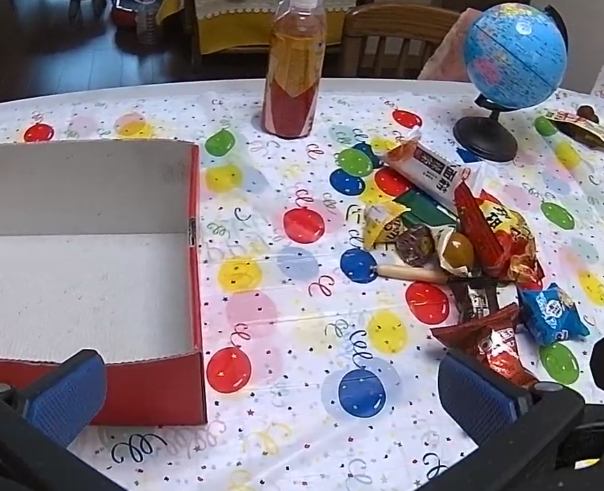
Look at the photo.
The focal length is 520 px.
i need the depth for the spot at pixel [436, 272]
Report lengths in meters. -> 0.495 meters
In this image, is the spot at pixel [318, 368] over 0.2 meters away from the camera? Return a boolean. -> true
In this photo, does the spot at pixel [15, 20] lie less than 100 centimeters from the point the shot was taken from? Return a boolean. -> false
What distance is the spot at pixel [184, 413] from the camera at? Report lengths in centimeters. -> 34.8 centimeters
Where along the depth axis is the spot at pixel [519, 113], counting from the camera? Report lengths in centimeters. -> 74.5 centimeters
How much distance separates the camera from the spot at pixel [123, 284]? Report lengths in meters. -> 0.448 meters
